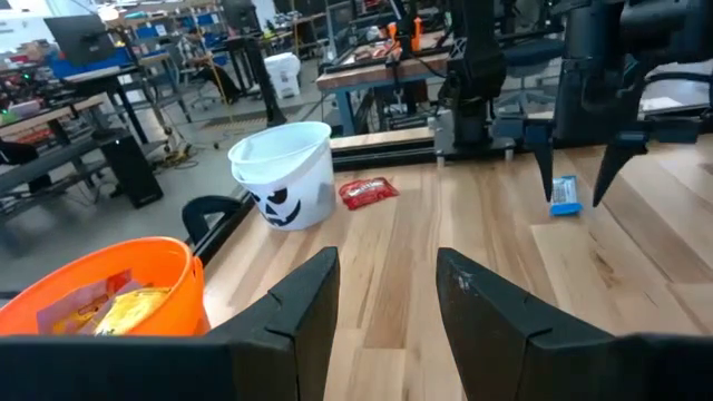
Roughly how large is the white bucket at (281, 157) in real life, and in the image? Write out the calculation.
Physical size ~ 12.7 cm
Opposite edges: (238, 180), (332, 174)
Size in the image = sqrt((332 - 238)**2 + (180 - 174)**2) = 94 px
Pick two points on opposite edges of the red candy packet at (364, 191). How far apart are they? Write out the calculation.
Physical size ~ 7.6 cm
Opposite edges: (342, 199), (389, 184)
Size in the image = sqrt((389 - 342)**2 + (199 - 184)**2) = 49 px
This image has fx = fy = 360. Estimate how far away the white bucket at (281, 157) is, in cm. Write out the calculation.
Depth = focal length * physical size / size in the image = 360 * 12.7 / 94 = 48.6 cm
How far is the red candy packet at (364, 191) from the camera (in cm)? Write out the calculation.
Depth = focal length * physical size / size in the image = 360 * 7.6 / 49 = 55.8 cm
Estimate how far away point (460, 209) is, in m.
0.477
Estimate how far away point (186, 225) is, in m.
0.568
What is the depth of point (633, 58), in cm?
32.3
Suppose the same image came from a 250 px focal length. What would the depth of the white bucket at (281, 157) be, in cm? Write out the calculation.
Depth = focal length * physical size / size in the image = 250 * 12.7 / 94 = 33.8 cm
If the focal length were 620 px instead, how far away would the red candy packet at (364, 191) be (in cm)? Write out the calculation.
Depth = focal length * physical size / size in the image = 620 * 7.6 / 49 = 96.2 cm
